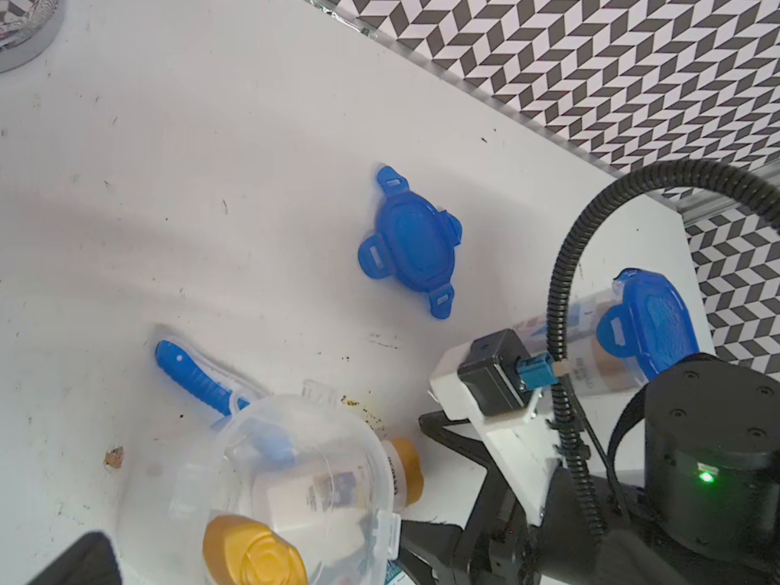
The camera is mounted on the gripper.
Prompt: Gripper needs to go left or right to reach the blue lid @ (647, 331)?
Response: right

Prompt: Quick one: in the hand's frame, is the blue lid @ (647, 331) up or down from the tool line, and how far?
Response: down 11.1 cm

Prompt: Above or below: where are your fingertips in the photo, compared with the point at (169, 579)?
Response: above

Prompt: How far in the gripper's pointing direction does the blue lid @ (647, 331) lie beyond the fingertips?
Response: 22.6 cm

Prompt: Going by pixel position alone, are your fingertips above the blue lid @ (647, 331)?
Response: no

